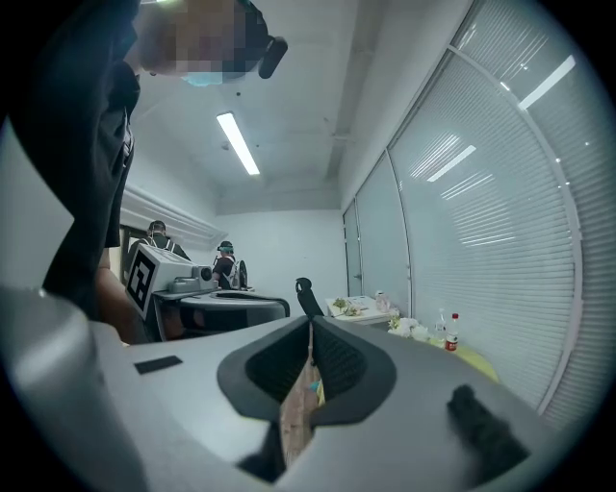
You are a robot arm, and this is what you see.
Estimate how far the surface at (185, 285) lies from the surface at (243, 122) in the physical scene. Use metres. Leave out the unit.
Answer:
2.889
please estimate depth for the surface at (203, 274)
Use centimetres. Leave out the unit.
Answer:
15.4
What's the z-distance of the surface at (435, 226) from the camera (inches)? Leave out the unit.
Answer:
31.6
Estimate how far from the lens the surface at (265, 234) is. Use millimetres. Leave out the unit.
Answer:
3355
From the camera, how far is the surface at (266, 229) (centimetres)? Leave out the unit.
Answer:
337.3
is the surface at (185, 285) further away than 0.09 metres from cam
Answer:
Yes
